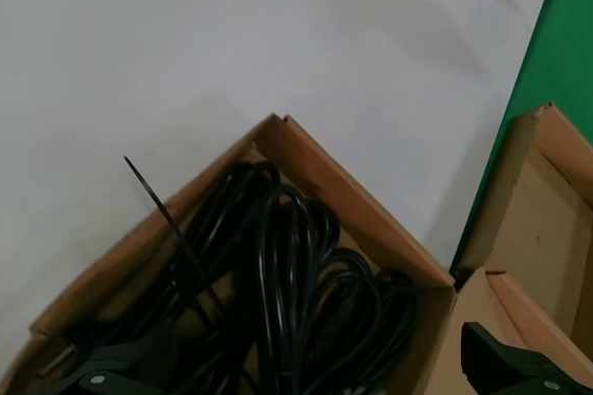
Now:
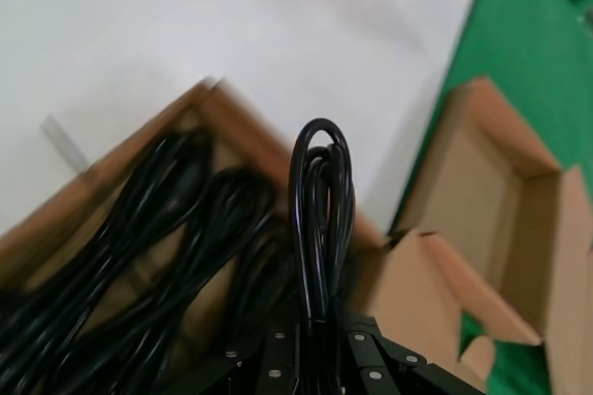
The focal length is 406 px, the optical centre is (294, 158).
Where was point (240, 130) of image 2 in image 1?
[305, 164]
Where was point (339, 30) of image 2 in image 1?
[399, 59]
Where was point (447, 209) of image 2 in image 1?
[512, 245]
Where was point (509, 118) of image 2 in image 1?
[581, 147]
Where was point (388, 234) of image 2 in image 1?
[450, 270]
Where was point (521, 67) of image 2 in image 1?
[590, 91]
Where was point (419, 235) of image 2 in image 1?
[485, 274]
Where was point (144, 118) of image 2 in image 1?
[212, 151]
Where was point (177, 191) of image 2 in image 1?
[243, 225]
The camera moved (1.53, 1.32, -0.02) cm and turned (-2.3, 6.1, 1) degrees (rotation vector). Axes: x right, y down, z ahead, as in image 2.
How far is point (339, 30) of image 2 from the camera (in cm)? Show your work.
Match in image 1: (399, 59)
Lens distortion: small
Without the rotation = (399, 59) rotated by (2.3, -6.1, -1) degrees = (353, 42)
Parallax in x = 353 − 339 = 14 px
Pixels from centre = 353 − 294 = 59 px
Depth = (focal length × move right − pixels from centre × move ahead) ÷ parallax = (406 × 1.53 − 59 × (-0.02)) ÷ 14 = (621.18 − (-1.18)) ÷ 14 = 622.36 ÷ 14 = 44.5 cm
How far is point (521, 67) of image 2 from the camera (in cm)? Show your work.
Match in image 1: (590, 91)
Lens distortion: small
Without the rotation = (590, 91) rotated by (2.3, -6.1, -1) degrees = (529, 75)
Parallax in x = 529 − 521 = 8 px, too small to triangulate
Depth ≈ 66.7 cm
